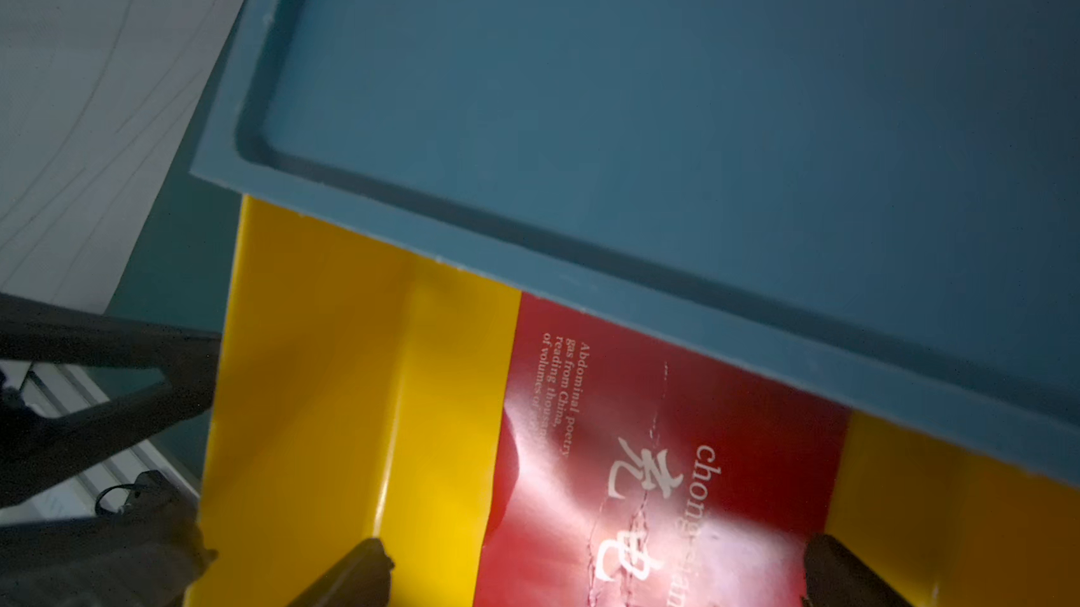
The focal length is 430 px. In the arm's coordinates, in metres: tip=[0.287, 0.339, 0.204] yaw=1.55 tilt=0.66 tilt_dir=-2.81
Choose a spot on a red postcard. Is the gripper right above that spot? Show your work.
Red postcard: at (663, 509)
Where the gripper would land: (625, 514)
Error right in the image ≈ 0.012 m
Error up in the image ≈ 0.002 m
Image right, in the arm's axes = (cos(yaw), sin(yaw)) = (cos(1.55), sin(1.55)) = (0.021, 1.000)
Image up, in the arm's axes = (-sin(yaw), cos(yaw)) = (-1.000, 0.021)
Move = error right * image right + error up * image up = 0.012 * (0.021, 1.000) + 0.002 * (-1.000, 0.021) = (-0.002, 0.012) m
Target = tip + move = (0.287, 0.339) + (-0.002, 0.012) = (0.285, 0.351) m
Distance to move = sqrt((-0.002)^2 + 0.012^2) = 0.012 m
Lined up (within 0.02 m)? 0.012 < 0.02, so yes
